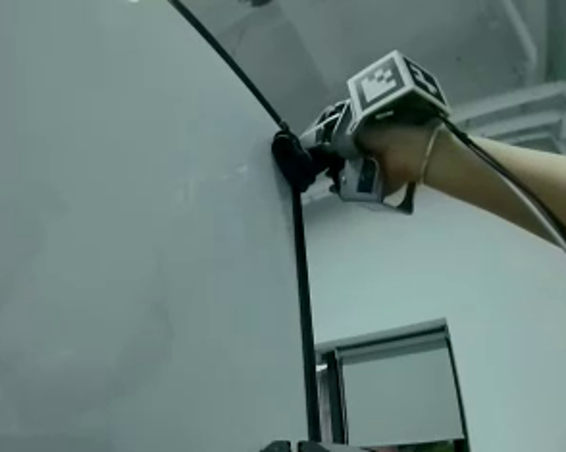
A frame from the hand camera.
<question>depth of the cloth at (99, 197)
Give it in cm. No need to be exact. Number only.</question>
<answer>15</answer>
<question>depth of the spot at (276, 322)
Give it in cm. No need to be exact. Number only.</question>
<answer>26</answer>
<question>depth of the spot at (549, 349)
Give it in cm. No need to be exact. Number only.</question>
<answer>108</answer>
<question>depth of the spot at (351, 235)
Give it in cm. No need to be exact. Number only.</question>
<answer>208</answer>
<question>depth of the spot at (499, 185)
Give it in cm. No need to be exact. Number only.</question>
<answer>24</answer>
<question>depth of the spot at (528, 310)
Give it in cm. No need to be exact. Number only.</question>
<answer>125</answer>
